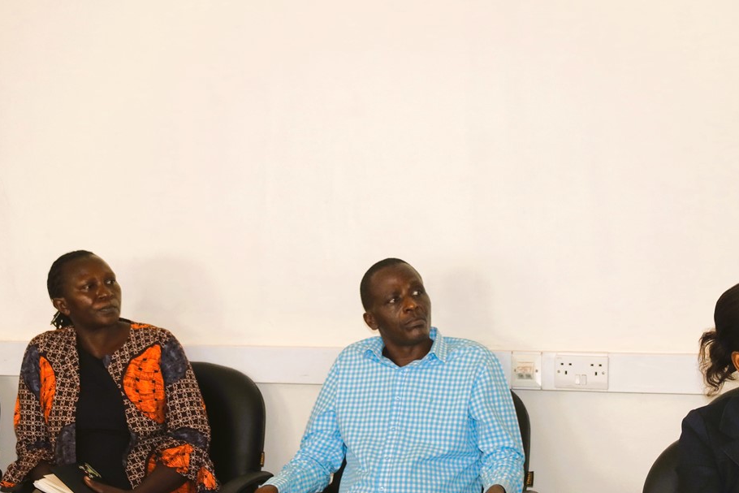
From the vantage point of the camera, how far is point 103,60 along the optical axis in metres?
3.85

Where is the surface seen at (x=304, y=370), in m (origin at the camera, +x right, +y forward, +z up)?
(-0.21, 3.59, -0.41)

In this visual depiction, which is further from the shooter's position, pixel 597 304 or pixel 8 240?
pixel 8 240

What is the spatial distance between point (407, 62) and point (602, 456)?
1.40m

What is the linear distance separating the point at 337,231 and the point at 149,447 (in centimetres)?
92

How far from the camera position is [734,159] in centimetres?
324

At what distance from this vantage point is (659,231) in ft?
10.8

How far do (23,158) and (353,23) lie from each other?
1.31m

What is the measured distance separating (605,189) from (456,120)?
52 centimetres

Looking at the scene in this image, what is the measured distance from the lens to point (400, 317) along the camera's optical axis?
3.13 meters

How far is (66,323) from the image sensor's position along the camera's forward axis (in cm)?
362

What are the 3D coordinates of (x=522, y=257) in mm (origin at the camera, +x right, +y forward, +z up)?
(481, 3406, -34)

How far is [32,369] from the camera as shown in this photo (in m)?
3.45

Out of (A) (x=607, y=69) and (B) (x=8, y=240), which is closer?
(A) (x=607, y=69)

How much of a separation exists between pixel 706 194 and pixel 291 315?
1.38m

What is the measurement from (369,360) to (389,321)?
0.17 meters

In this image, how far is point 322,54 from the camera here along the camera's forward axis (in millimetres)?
3614

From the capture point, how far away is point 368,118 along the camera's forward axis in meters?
3.57

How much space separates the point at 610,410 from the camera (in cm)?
333

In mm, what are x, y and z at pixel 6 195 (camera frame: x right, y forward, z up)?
(-1315, 3936, 184)
